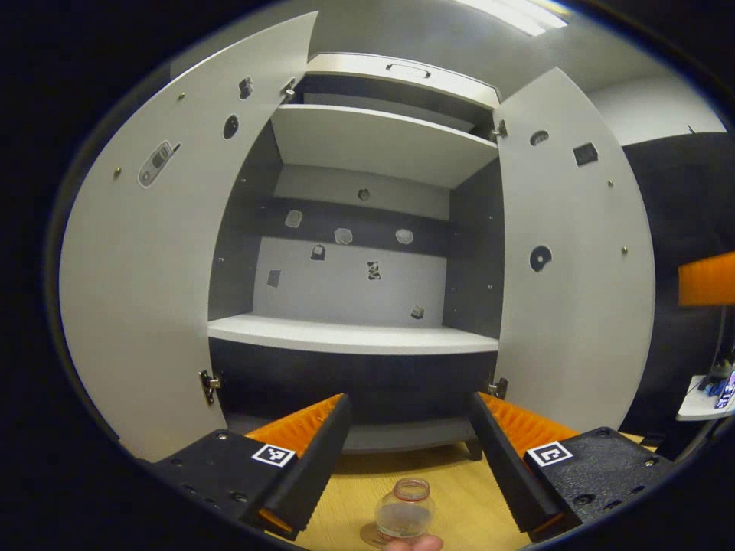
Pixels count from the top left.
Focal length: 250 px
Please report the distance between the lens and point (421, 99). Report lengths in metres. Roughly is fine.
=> 0.44
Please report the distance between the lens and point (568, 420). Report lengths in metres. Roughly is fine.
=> 0.18
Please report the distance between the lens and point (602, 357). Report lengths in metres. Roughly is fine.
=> 0.16
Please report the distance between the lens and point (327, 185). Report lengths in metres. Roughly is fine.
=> 0.60
